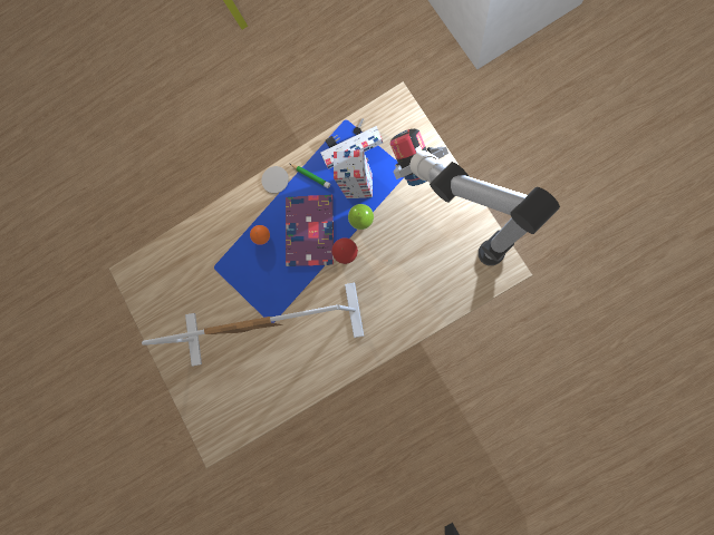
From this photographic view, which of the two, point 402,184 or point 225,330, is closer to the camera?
point 225,330

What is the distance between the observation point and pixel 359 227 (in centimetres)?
139.0

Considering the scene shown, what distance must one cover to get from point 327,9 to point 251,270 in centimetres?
161.9

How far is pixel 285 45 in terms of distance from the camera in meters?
2.42

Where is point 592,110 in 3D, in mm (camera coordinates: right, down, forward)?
(1066, -708, 2156)

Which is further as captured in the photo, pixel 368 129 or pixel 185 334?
pixel 368 129

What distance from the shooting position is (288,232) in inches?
57.47

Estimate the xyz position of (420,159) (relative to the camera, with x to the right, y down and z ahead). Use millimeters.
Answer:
(143, -244, 1081)

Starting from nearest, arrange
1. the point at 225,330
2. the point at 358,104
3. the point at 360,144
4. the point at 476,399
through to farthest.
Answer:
the point at 225,330 → the point at 360,144 → the point at 476,399 → the point at 358,104

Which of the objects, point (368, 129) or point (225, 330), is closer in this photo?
point (225, 330)

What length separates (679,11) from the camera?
2.15 m

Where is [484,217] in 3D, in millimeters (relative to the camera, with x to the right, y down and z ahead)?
(372, -145, 1391)

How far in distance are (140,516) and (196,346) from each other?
1.33 m

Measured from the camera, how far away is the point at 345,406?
216.7cm

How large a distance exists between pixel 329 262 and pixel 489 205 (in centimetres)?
64.6

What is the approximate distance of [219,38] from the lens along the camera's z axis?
247.9cm

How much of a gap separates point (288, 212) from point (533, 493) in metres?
1.57

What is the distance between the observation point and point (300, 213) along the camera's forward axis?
1461 mm

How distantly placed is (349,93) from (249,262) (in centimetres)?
123.8

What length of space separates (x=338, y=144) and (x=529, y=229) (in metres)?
0.77

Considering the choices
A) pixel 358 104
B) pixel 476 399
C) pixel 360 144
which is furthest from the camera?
pixel 358 104

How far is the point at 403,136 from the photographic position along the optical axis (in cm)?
117.0

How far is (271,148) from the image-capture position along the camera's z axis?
2.37 metres
